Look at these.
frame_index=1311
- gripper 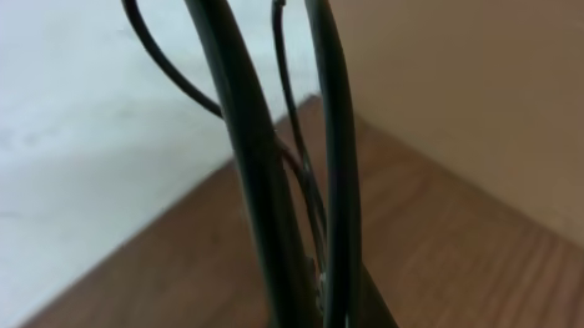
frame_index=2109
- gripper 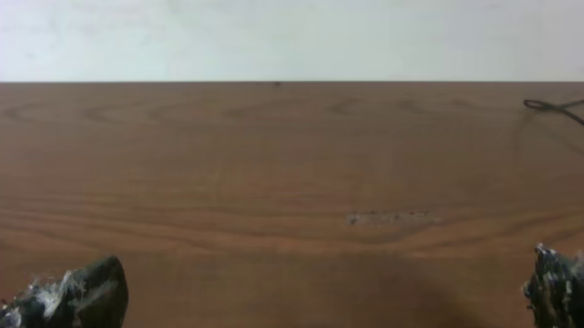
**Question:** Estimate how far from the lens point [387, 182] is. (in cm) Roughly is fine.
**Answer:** 39 centimetres

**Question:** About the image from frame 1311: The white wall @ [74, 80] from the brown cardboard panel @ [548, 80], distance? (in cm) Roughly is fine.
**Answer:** 29 centimetres

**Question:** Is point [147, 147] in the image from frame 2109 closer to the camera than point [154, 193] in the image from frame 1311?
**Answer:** no

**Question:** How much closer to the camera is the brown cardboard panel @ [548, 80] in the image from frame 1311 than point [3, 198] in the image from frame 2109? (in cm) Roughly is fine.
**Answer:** 17 centimetres

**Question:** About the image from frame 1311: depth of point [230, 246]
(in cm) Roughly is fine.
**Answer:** 35 centimetres

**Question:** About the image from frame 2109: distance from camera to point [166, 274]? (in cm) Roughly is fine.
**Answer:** 32 centimetres

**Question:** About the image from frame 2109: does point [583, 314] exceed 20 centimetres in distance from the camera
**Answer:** no

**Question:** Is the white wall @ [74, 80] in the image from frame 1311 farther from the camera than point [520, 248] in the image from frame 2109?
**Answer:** no

